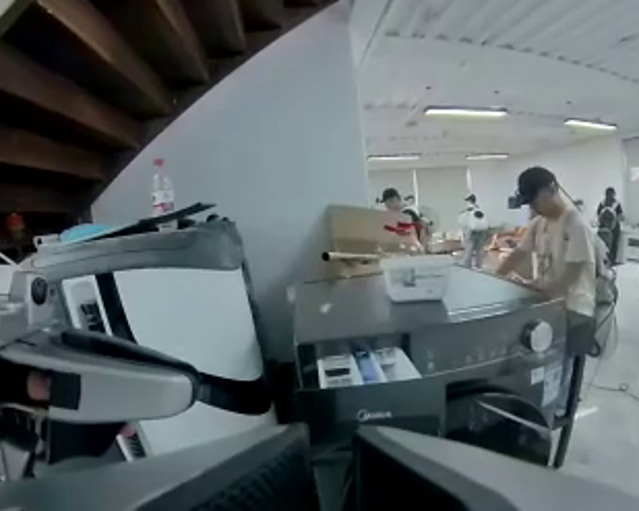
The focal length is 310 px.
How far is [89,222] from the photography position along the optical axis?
170.7cm

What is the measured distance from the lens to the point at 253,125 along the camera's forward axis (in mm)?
1782

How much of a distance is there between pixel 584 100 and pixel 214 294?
16.876 feet

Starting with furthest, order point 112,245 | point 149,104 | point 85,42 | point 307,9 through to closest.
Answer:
point 307,9 → point 149,104 → point 85,42 → point 112,245

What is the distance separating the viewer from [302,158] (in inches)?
73.20

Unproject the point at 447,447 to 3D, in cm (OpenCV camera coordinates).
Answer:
(3.8, 5.7, 7.8)

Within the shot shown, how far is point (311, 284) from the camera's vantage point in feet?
3.258

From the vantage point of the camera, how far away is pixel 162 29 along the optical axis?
108.7 centimetres

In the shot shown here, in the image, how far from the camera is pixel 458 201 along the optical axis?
16.498 ft

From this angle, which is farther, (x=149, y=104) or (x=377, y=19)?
(x=377, y=19)

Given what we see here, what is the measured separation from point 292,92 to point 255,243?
3.091 ft

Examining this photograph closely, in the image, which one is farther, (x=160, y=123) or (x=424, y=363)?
(x=160, y=123)

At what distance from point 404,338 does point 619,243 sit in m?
5.713

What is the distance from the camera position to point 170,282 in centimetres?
61.1

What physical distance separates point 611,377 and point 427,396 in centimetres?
263.1

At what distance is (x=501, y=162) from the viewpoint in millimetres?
5058

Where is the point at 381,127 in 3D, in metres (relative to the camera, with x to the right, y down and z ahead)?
(0.895, -1.897, 4.392)

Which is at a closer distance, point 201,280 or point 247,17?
point 201,280

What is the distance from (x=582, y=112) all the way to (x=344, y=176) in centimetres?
444.7

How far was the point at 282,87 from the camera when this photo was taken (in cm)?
177.5

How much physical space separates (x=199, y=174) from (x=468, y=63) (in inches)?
113.10

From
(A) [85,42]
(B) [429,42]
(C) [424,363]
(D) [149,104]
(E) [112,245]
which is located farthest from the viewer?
(B) [429,42]

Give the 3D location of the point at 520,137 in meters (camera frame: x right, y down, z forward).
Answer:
(3.218, -1.965, 4.380)
